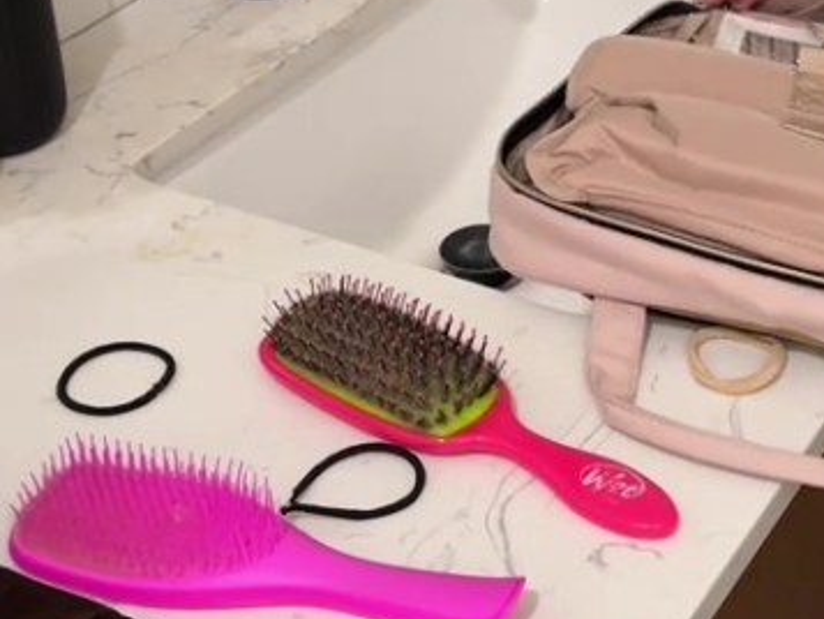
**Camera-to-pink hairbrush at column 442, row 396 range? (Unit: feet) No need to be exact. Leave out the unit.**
4

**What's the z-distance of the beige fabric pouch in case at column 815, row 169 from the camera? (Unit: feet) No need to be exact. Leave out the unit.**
4

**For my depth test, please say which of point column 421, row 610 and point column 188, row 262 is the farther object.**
point column 188, row 262

